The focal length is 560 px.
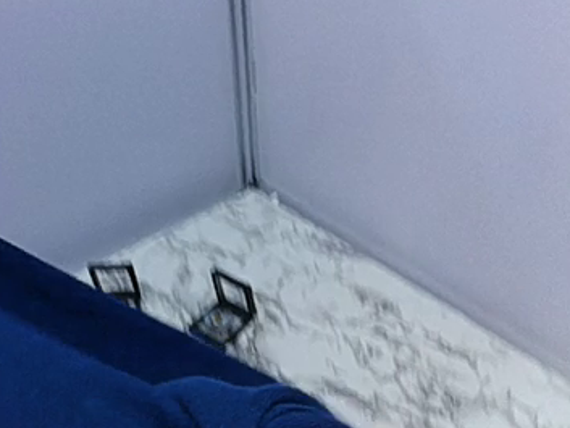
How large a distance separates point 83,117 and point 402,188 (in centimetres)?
53.2

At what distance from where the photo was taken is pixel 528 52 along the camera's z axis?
60.5 centimetres

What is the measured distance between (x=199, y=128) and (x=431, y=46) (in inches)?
19.96

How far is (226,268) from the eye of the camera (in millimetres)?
927

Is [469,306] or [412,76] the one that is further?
[469,306]

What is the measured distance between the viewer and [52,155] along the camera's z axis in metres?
0.861

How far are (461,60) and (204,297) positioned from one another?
52.0cm

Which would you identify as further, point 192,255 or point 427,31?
point 192,255

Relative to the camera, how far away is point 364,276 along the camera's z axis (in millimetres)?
908

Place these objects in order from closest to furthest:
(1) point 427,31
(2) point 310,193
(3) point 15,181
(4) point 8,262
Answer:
(4) point 8,262
(1) point 427,31
(3) point 15,181
(2) point 310,193

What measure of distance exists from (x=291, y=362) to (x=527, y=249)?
1.183 ft

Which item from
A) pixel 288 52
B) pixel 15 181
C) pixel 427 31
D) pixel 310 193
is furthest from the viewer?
pixel 310 193

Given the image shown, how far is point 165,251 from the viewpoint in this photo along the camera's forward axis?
97.0 centimetres

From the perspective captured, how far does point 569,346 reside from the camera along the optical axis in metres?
0.713

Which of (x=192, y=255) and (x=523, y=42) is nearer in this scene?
(x=523, y=42)

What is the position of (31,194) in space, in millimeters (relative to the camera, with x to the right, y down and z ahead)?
(-421, -30, 859)

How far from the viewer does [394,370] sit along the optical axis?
0.742 metres

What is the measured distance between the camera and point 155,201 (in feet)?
3.445

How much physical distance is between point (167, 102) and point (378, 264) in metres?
0.471

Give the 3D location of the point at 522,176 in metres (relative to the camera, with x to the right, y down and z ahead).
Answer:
(0.310, -0.045, 0.682)

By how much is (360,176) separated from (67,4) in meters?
0.552

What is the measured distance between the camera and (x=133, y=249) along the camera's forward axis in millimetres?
970

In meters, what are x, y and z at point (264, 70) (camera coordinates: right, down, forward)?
(-0.037, -0.268, 1.017)
